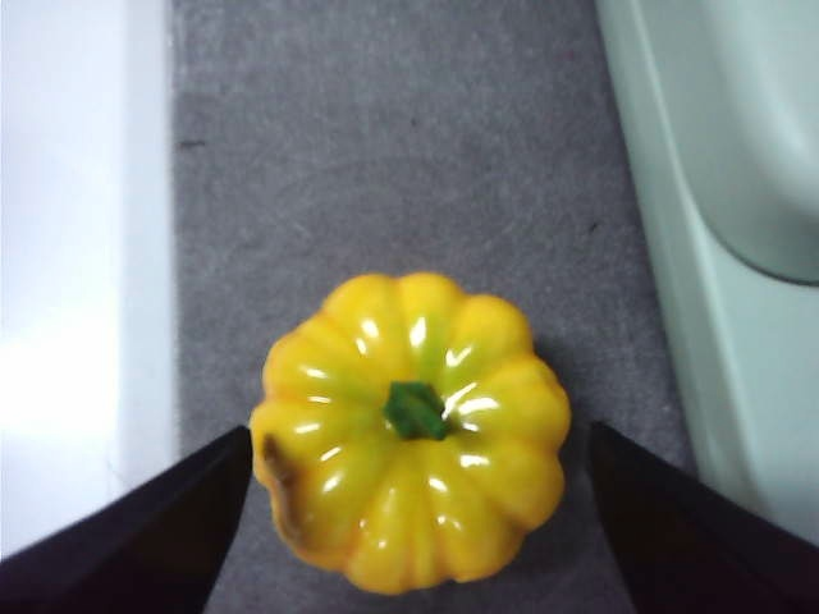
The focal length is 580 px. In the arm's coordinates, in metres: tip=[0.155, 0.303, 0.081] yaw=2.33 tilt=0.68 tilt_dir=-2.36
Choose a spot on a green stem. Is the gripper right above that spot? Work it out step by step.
Green stem: at (413, 408)
Going straight down, the gripper lands at: (424, 444)
Error right in the picture ≈ -0.003 m
Error up in the picture ≈ 0.007 m
Picture right, in the arm's axes = (cos(yaw), sin(yaw)) = (cos(2.33), sin(2.33)) = (-0.688, 0.725)
Picture up, in the arm's axes = (-sin(yaw), cos(yaw)) = (-0.725, -0.688)
Move = error right × picture right + error up × picture up = -0.003 × (-0.688, 0.725) + 0.007 × (-0.725, -0.688) = (-0.003, -0.007) m
Target = tip + move = (0.155, 0.303) + (-0.003, -0.007) = (0.152, 0.296) m
Distance to move = √((-0.003)² + (-0.007)²) = 0.008 m
Lined up (within 0.02 m)? 0.008 < 0.02, so yes
